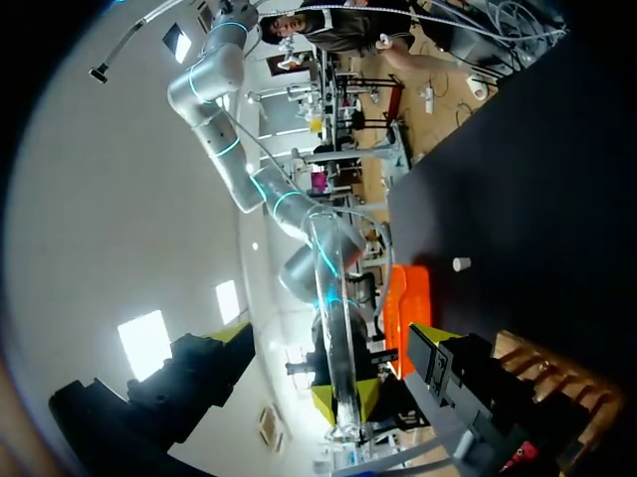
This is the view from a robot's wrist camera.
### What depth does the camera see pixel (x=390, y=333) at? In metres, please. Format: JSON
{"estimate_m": 0.57}

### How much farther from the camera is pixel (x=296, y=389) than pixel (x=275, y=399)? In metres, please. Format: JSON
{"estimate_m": 1.32}

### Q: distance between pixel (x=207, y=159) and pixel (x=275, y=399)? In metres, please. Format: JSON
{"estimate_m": 4.85}

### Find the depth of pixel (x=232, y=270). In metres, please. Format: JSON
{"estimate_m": 3.36}

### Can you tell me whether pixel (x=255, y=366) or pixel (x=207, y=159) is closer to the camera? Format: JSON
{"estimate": "pixel (x=207, y=159)"}

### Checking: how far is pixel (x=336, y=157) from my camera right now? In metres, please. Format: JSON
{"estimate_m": 2.23}

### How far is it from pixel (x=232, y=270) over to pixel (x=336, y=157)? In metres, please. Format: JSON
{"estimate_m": 2.51}

